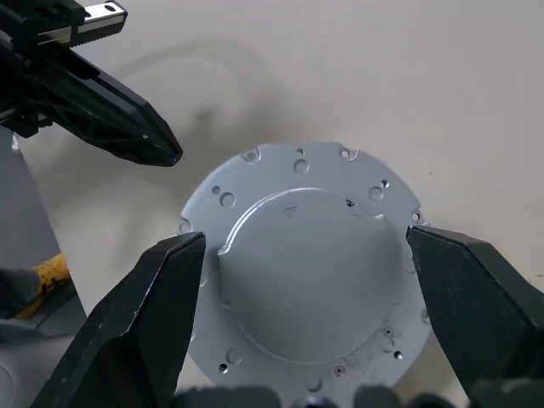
Prompt: Camera-to-lid at 301,273 range? Reply in plain English.
Response: From where the picture was taken, the lid at 301,273 is about 99 mm away.

Prompt: Check if the surface at 75,224 is closer to camera than the surface at 392,364. Return a boolean.
Response: False

Prompt: Which one is more distant from the lens: the surface at 454,361 or the surface at 412,299? Reply in plain English.
Response: Between the surface at 454,361 and the surface at 412,299, the object deeper in the scene is the surface at 412,299.

Prompt: Estimate how far from the lens the surface at 109,149 is. Reply in plain English.
Response: The distance from the camera to the surface at 109,149 is 165 mm.

Prompt: What's the distance between the surface at 392,364 and the surface at 75,224? Reply in plain English.
Response: Straight-line distance, the surface at 392,364 to the surface at 75,224: 190 mm.

Prompt: What depth does the camera see the surface at 137,240 at? Reply in plain English.
Response: Seen from the camera, the surface at 137,240 lies at a depth of 190 mm.

